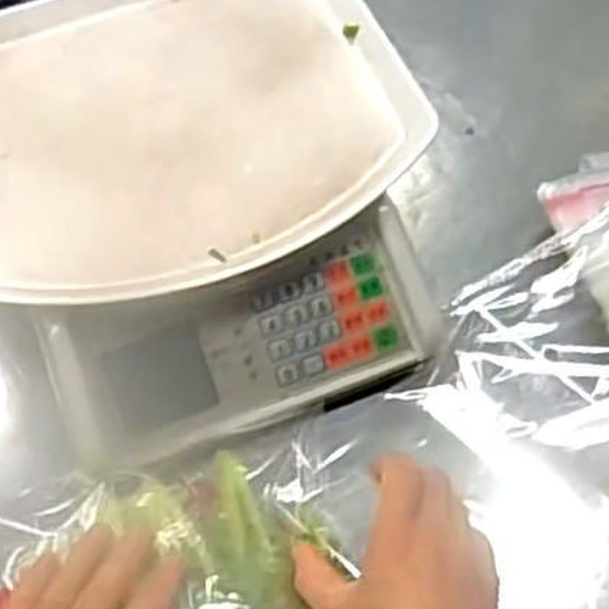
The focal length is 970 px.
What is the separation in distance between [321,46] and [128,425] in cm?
26.7

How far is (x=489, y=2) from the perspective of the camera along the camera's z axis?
35.65 inches

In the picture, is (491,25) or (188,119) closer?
(188,119)

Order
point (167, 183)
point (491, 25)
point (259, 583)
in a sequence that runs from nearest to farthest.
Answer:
1. point (259, 583)
2. point (167, 183)
3. point (491, 25)

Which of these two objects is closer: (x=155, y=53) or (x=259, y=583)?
(x=259, y=583)

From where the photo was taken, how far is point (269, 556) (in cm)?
51.7

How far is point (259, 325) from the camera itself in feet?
1.93

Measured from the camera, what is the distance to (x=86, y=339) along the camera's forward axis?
1.786ft

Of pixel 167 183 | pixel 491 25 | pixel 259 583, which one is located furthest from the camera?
pixel 491 25

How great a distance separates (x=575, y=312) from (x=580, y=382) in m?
0.05

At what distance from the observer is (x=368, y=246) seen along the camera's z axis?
0.60 metres

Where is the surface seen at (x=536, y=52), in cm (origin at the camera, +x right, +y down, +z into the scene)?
(19.0, -20.6, 82.7)

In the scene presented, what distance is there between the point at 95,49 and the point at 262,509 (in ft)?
1.00

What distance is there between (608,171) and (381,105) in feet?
0.59

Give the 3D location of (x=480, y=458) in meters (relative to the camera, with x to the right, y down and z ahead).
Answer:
(0.113, 0.099, 0.627)

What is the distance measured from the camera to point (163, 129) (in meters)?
0.59

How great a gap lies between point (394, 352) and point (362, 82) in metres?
0.17

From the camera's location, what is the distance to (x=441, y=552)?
0.49m

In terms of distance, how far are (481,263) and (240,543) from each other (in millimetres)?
281

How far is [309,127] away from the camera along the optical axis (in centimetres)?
60.2

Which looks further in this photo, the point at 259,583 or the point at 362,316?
the point at 362,316

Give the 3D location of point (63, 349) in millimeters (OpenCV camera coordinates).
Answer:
(-136, 25, 543)

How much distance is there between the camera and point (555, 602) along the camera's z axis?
58.5cm
